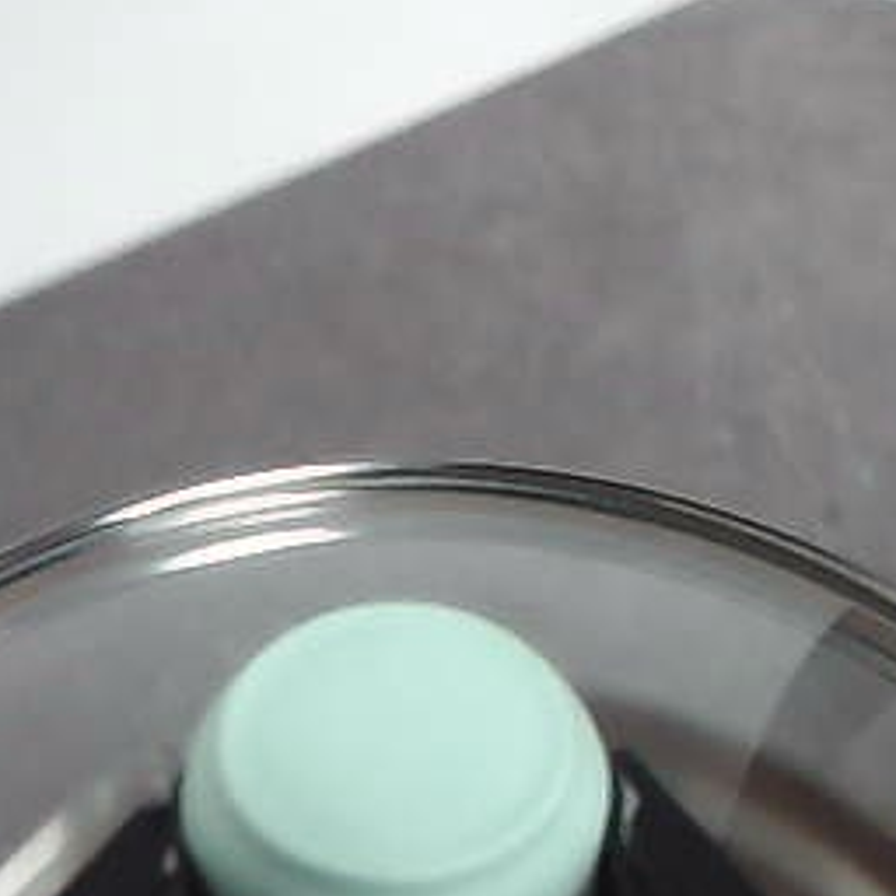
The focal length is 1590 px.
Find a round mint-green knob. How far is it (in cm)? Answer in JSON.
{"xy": [393, 792], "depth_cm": 10.3}
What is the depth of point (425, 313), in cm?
58.9
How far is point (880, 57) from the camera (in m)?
0.764
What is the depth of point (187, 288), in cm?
60.4
